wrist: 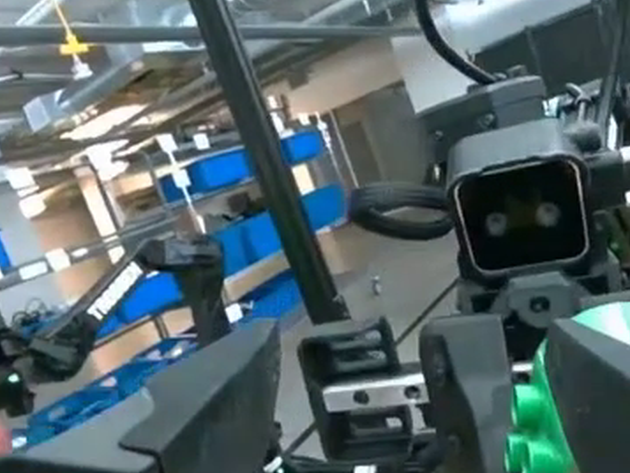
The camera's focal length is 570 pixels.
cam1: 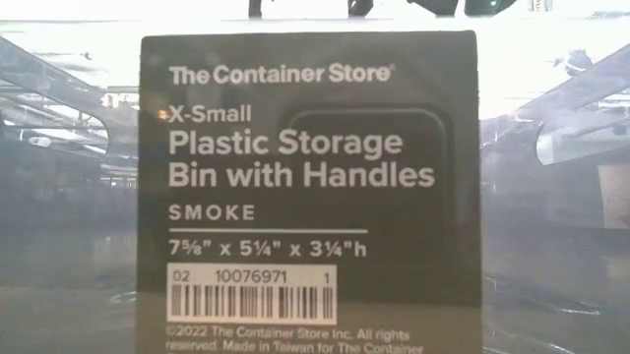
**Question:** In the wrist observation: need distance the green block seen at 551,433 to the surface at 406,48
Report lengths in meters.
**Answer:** 4.862 metres

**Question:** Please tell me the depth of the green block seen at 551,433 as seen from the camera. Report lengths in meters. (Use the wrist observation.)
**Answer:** It's 0.104 metres away.

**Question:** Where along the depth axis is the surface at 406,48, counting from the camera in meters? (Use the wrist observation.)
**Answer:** The camera is 4.645 metres from the surface at 406,48.

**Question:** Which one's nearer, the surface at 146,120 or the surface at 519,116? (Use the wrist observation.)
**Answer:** The nearer one is the surface at 519,116.

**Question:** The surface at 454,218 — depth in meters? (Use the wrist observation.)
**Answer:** I'd estimate 0.198 metres.

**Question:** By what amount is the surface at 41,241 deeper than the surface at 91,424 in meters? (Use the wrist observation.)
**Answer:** The surface at 41,241 sits 4.504 metres further back.

